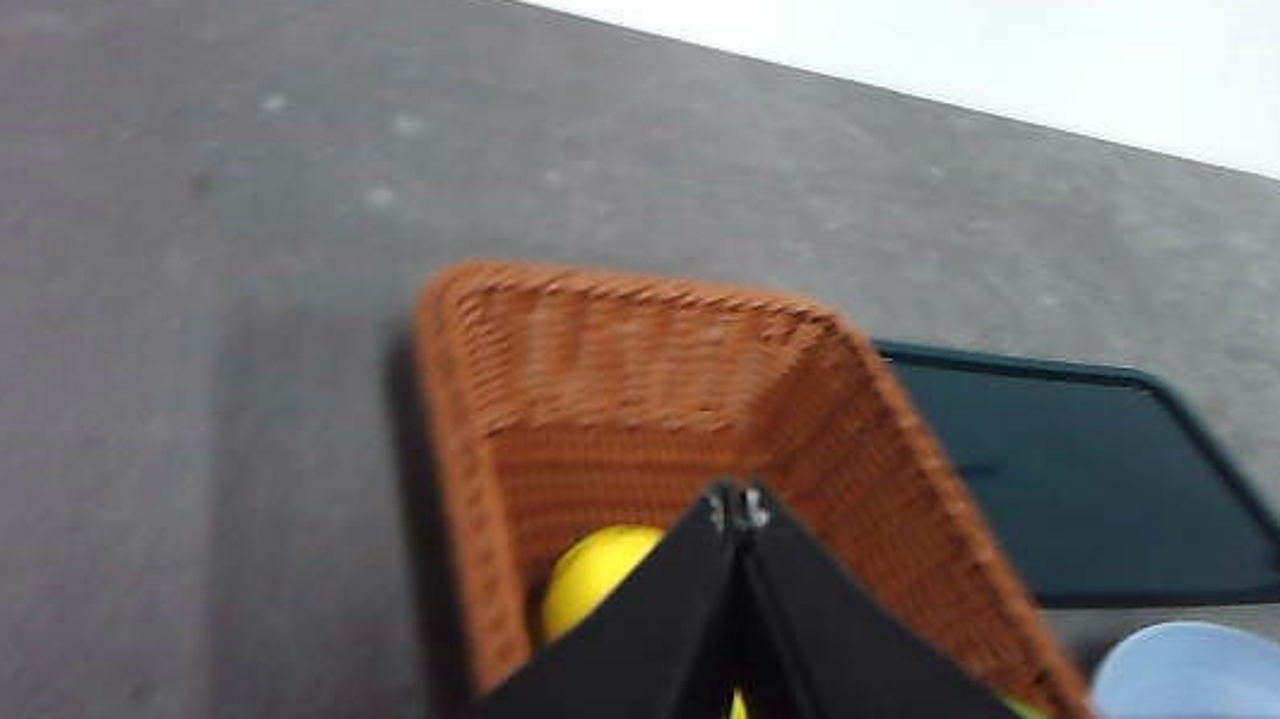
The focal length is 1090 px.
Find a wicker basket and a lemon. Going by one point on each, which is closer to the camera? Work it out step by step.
Wicker basket: at (593, 397), depth ≈ 44.7 cm
Lemon: at (593, 566), depth ≈ 32.7 cm
Compare the depths: 32.7 < 44.7
Closer to the camera: lemon
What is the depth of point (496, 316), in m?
0.414
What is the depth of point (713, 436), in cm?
47.2
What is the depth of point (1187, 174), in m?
1.054
